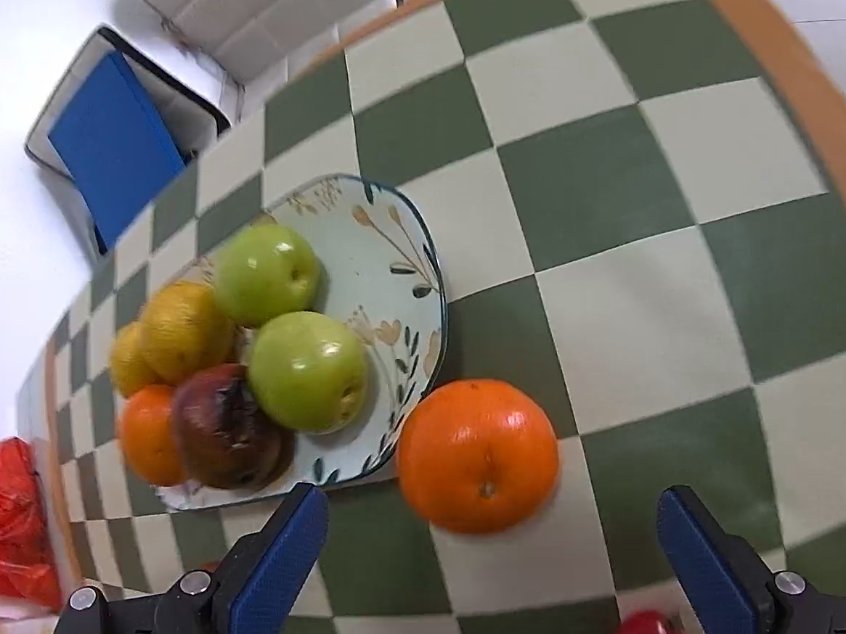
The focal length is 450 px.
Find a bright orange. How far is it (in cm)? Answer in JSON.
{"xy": [477, 456], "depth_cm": 14.9}
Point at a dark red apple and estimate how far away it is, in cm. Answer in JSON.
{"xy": [225, 426], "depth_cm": 17.8}
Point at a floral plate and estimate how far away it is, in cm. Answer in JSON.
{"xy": [384, 250], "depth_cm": 21.3}
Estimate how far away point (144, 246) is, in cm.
31.7
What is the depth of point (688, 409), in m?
0.175
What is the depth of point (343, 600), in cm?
21.7
